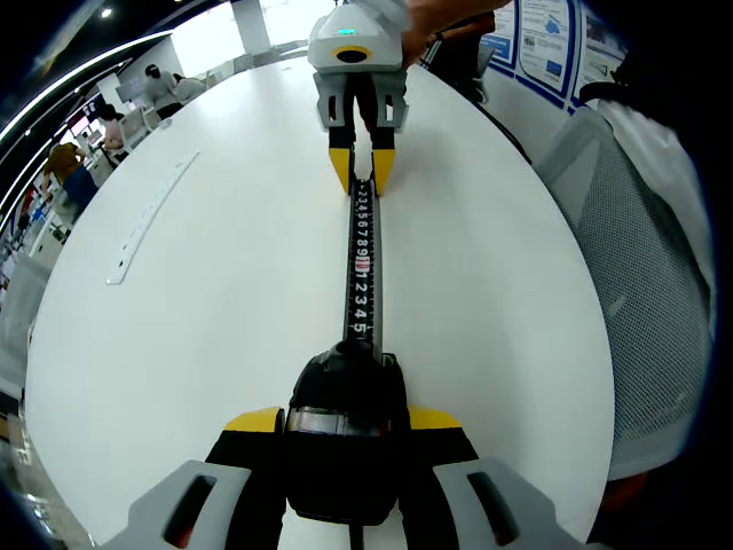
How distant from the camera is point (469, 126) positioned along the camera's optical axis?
0.32 meters

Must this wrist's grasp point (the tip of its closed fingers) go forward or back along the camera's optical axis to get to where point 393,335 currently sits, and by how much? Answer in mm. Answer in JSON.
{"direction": "forward", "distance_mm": 51}

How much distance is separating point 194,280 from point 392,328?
0.19 meters

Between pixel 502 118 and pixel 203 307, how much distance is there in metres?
0.59

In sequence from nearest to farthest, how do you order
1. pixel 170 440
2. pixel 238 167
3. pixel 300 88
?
pixel 170 440 → pixel 238 167 → pixel 300 88

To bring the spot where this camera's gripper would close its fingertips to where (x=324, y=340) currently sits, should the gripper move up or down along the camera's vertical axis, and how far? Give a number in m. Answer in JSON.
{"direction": "up", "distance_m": 0.023}

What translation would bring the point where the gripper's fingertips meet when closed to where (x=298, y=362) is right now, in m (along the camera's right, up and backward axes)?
(-0.041, 0.009, -0.046)

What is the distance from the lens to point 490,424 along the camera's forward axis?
0.13m

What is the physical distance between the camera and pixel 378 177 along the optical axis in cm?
21.0

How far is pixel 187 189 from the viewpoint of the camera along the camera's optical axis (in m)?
0.28

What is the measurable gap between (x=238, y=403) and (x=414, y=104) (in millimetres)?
538

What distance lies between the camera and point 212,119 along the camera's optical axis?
455mm

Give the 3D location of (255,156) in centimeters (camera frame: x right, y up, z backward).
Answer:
(-14.1, 19.7, -29.8)

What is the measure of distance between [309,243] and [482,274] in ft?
0.50

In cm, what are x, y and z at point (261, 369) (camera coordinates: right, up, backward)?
(-6.5, -5.6, -16.0)

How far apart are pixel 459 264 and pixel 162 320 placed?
28.0 centimetres

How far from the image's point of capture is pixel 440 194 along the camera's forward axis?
23.0 centimetres

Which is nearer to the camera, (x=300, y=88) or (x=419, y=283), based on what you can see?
(x=419, y=283)

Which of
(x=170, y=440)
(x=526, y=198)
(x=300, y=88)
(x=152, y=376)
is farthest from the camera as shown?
(x=300, y=88)

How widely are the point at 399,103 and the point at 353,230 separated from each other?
0.13 meters

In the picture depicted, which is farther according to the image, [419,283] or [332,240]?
[332,240]

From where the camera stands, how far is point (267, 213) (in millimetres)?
232

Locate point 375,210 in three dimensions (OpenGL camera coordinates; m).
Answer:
(0.021, 0.074, -0.214)

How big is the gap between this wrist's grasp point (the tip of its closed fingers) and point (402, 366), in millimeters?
51

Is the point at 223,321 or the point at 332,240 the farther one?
the point at 332,240

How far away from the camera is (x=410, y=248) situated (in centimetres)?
19.9

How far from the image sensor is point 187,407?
0.478 feet
